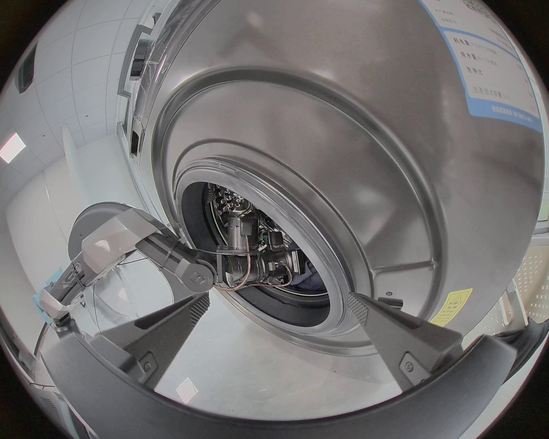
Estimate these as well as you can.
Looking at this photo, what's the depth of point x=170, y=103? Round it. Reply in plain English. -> It's about 10 cm away.
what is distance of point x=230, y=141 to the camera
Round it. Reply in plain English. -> Approximately 10 cm.
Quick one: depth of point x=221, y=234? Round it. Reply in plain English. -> Estimated at 36 cm.
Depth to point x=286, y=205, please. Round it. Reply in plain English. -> 10 cm, roughly.
